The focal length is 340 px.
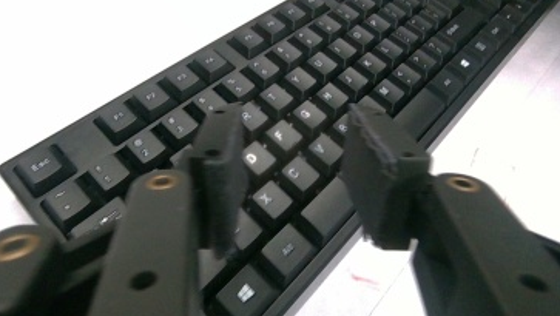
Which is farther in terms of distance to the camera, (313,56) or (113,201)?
(313,56)

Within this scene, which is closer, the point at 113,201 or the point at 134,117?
the point at 113,201

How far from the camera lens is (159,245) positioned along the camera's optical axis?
5.9 centimetres

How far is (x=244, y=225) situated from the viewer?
0.451 feet

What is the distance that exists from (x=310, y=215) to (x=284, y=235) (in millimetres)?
15

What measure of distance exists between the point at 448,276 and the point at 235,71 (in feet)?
0.477

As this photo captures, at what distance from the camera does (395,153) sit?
8.3cm

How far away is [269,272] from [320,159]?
0.057 m

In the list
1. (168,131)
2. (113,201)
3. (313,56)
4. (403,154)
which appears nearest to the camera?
(403,154)

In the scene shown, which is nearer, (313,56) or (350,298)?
(350,298)

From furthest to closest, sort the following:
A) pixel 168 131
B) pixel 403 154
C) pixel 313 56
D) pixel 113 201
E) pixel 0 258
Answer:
pixel 313 56, pixel 168 131, pixel 113 201, pixel 403 154, pixel 0 258

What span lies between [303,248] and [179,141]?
0.240ft

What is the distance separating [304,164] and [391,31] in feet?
0.400

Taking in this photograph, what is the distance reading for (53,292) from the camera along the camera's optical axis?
5.8 centimetres

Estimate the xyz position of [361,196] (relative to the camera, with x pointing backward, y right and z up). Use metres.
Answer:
(-0.097, 0.024, -0.011)

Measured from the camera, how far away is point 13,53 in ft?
0.629

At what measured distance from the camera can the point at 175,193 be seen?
73 mm

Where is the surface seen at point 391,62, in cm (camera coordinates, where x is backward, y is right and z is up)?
(-20.1, 6.6, 5.7)

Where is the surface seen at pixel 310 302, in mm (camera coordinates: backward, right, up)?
(-143, 13, -62)

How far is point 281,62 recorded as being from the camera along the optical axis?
18.9 centimetres

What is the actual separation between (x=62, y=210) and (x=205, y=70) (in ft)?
0.310

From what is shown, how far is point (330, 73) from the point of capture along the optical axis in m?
0.189

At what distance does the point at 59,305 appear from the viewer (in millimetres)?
59
